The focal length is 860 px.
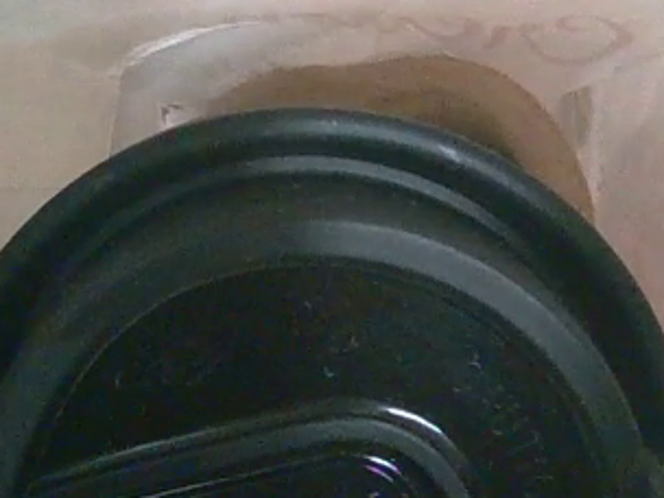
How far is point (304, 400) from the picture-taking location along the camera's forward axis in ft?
0.287

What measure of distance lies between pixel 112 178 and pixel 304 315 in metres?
0.026

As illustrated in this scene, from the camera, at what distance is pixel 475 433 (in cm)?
8.9

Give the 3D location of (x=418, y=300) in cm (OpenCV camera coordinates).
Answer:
(0.8, 0.5, 8.5)

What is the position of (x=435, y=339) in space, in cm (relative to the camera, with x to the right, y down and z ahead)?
(1.0, 0.9, 8.6)

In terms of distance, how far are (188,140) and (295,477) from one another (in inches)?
1.45

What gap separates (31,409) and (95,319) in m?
0.011

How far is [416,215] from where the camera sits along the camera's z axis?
0.283ft

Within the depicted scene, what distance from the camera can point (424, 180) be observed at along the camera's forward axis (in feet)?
0.309

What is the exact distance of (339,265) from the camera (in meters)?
0.082

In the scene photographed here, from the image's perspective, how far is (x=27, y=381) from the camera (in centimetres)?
8.2

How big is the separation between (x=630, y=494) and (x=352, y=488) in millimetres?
28

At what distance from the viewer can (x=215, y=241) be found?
8.0cm

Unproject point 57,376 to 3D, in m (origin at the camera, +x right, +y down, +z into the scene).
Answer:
(-0.026, 0.012, 0.082)

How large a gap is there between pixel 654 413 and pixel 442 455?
0.098 feet

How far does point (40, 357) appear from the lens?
3.22 inches

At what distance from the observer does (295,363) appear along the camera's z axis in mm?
87
